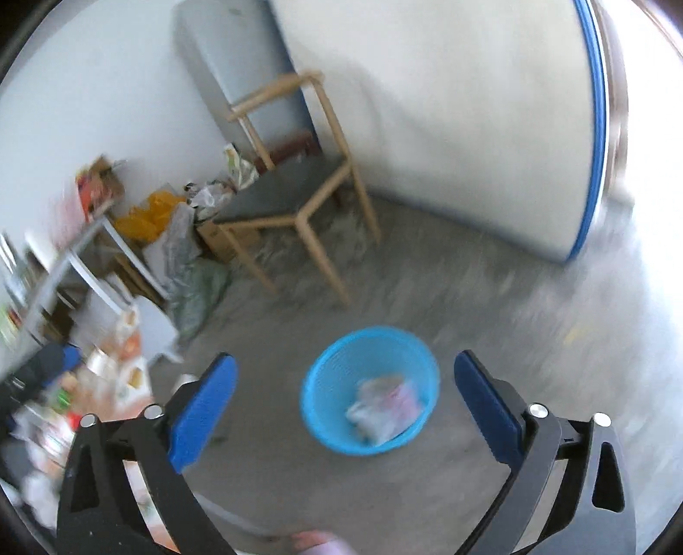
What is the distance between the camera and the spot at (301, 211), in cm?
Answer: Close to 63.3 cm.
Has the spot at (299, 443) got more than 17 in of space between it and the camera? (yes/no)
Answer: Yes
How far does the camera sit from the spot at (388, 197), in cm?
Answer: That's 132.7 cm.
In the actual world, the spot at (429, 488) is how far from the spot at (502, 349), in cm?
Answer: Approximately 39.8 cm.
